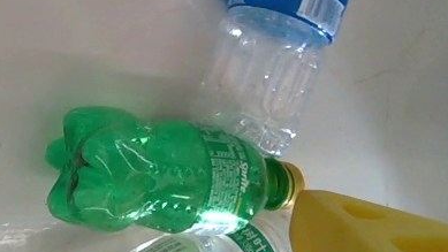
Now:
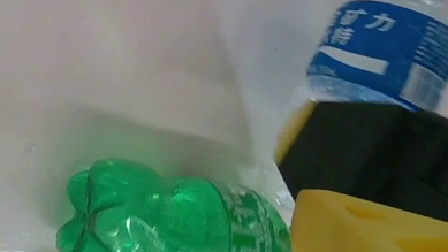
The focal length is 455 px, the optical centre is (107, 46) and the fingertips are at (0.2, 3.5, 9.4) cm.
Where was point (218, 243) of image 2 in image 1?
[199, 175]
